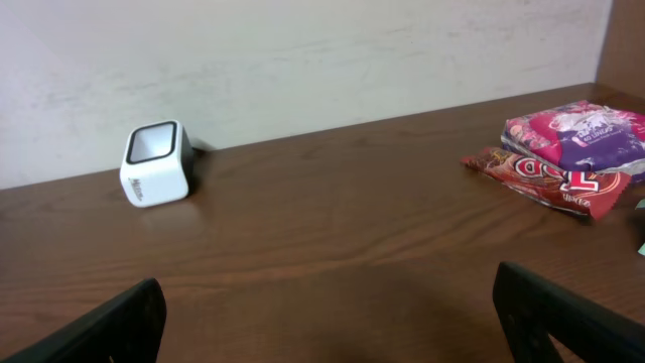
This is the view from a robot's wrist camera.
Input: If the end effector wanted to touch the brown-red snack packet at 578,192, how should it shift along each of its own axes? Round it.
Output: The fingertips will meet the brown-red snack packet at 578,192 after a gripper-frame move of 24 cm to the right, 6 cm down and 20 cm forward.
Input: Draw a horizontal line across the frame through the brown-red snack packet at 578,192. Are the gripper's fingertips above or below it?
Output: In the frame, the gripper's fingertips are below the brown-red snack packet at 578,192.
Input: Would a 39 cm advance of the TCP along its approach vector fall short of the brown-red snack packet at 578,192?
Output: No
